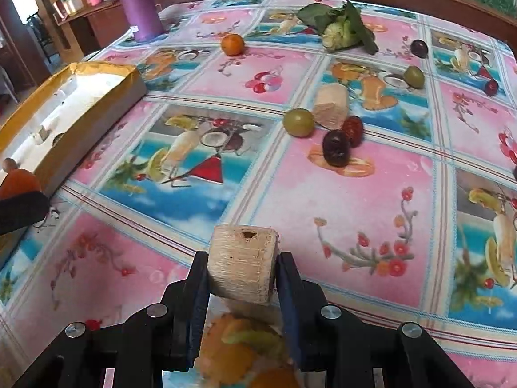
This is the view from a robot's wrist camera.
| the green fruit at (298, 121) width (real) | 25mm |
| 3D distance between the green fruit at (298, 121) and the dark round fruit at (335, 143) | 39mm |
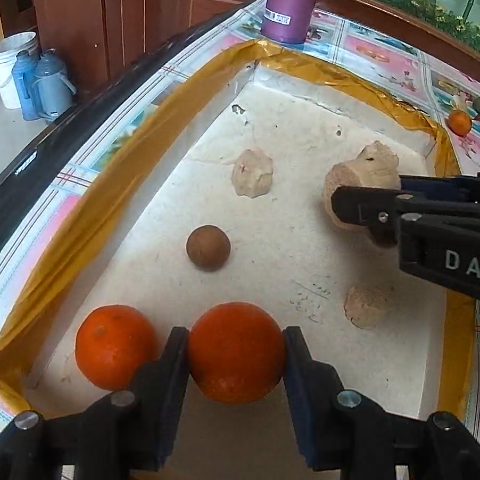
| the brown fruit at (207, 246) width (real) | 22mm |
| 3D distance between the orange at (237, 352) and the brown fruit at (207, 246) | 64mm |
